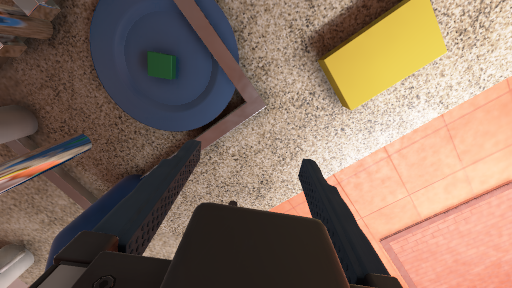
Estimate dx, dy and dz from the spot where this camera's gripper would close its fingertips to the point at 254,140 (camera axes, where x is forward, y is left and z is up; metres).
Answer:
(0.300, -0.001, 0.020)

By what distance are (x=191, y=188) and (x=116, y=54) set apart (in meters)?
0.324

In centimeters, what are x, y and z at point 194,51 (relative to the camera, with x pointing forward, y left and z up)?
(40.0, 11.8, 17.8)

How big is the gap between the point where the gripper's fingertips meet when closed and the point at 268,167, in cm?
32.9

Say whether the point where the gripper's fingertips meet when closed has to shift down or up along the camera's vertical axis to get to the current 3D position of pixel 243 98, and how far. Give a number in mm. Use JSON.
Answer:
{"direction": "up", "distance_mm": 103}

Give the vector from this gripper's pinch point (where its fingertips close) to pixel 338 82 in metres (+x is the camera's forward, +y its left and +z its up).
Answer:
(0.209, -0.154, 0.124)

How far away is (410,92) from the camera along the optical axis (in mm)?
425

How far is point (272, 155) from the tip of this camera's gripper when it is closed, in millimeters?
316

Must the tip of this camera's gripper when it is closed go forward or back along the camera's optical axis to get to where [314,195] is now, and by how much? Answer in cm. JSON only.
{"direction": "back", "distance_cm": 4.0}

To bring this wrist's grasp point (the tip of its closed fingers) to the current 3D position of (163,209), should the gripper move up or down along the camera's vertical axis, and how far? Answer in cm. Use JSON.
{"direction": "down", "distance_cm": 1.9}

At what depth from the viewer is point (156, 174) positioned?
0.110 meters

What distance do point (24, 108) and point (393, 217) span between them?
214.4cm

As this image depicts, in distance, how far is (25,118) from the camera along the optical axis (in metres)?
0.435

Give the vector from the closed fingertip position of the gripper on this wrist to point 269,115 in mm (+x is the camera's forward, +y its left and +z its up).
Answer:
(279, -33, 73)

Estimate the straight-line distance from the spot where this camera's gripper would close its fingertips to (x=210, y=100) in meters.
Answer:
0.287

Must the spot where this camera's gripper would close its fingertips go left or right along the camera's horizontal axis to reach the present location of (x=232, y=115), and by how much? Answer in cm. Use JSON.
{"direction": "left", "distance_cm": 4.4}

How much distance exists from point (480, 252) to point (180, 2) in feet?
9.083

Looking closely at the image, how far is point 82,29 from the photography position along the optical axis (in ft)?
1.292

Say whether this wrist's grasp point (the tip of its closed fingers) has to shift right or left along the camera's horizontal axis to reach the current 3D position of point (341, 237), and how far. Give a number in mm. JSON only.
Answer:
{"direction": "right", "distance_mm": 41}

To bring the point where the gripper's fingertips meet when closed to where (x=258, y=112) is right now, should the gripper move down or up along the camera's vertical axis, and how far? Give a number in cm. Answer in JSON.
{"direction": "up", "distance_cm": 8.0}
